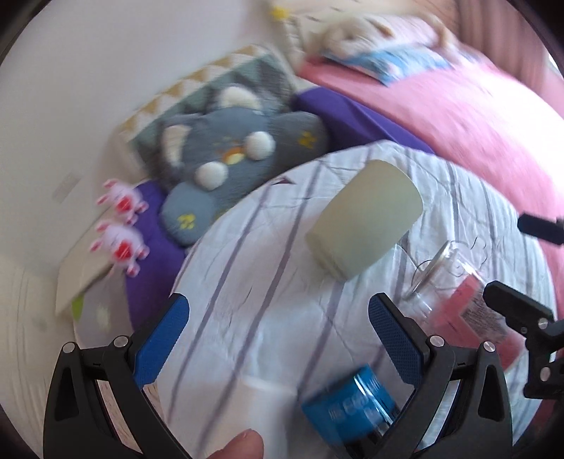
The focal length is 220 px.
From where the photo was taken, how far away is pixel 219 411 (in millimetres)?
172

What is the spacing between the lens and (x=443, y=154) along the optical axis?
0.435 metres

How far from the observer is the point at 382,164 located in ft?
0.590

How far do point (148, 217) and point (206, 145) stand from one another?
0.974ft

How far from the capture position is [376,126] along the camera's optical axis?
0.503m

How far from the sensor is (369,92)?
2.022 feet

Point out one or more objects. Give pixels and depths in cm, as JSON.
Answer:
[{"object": "round striped table", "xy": [268, 311], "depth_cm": 21.9}, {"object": "pale green cup", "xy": [367, 219], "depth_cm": 17.4}, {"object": "white paper cup", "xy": [268, 395], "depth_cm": 13.5}, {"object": "blue can", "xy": [353, 406], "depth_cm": 10.7}]

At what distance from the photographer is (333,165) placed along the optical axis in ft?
0.953

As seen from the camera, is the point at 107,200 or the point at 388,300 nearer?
the point at 388,300

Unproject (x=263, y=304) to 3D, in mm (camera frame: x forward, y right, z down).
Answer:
(225, -15, 77)

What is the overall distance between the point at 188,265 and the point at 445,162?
405mm

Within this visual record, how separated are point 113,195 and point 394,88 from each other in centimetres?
105.5

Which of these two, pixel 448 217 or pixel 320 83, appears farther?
pixel 320 83

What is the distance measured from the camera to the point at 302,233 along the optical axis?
254 mm

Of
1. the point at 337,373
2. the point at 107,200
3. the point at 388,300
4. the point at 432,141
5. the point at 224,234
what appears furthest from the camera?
the point at 107,200

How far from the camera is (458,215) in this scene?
0.199 metres

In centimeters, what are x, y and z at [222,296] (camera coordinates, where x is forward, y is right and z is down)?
(24.2, -6.4, 7.5)

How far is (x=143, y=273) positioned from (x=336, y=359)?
520mm
